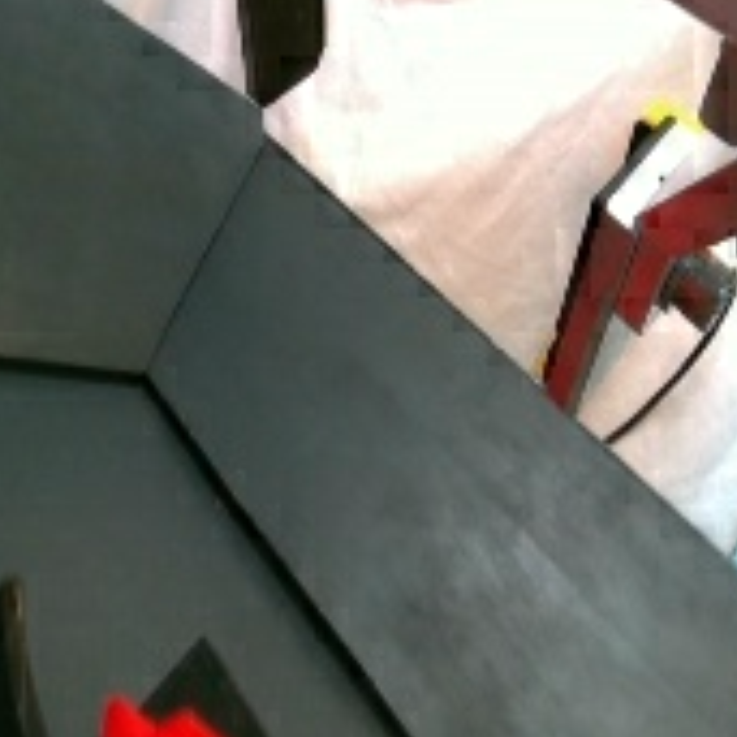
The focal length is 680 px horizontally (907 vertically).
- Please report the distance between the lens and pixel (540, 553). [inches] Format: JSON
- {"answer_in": 16.3}
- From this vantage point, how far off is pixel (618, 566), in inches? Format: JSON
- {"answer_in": 16.2}
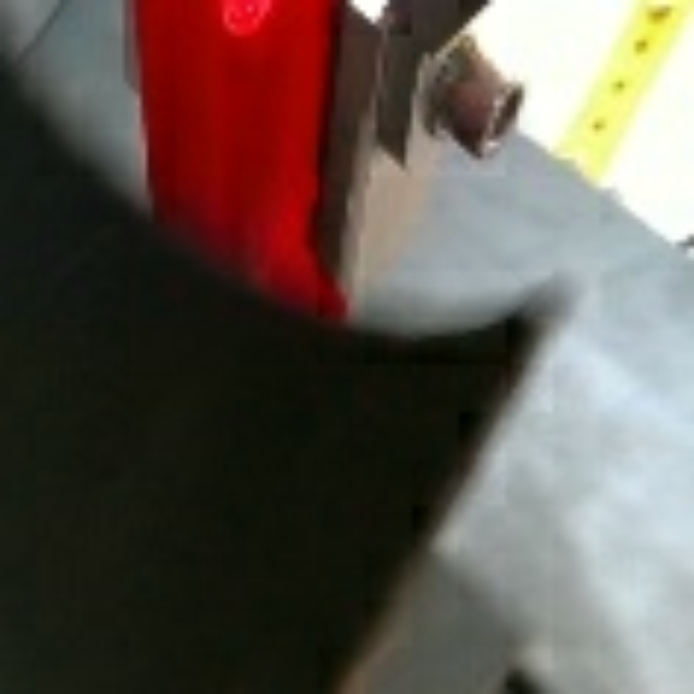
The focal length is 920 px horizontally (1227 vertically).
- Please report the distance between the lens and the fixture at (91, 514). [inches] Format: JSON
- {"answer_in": 4.6}
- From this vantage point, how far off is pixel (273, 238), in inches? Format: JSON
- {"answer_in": 4.9}
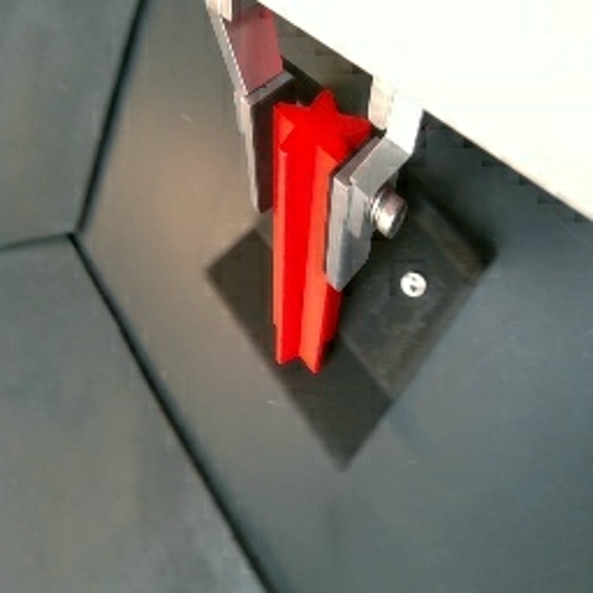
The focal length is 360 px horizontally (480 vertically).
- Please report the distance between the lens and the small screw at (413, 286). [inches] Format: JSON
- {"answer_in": 7.2}
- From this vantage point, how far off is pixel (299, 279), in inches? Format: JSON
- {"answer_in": 6.6}
